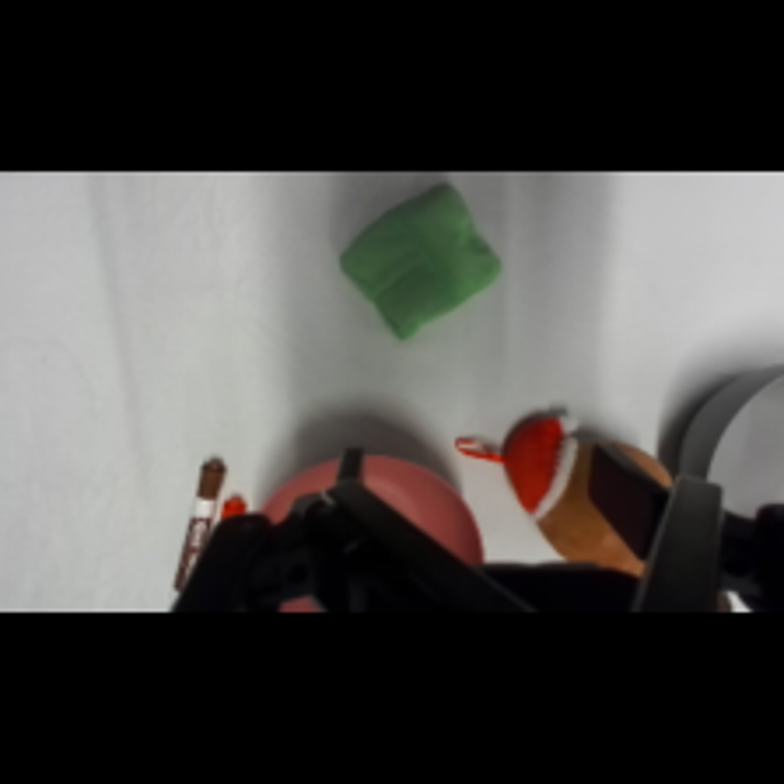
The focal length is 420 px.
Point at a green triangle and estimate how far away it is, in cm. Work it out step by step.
Location: (421, 260)
Edge pixels: (367, 298), (475, 221)
Apparent span = √((475 - 367)² + (298 - 221)²) = 133 px
Physical span ≈ 9.6 cm
Depth = focal length × physical span / apparent span = 420 × 9.6 / 133 = 30.3 cm
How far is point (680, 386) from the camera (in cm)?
35.9
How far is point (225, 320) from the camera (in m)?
0.325
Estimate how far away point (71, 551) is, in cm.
35.2
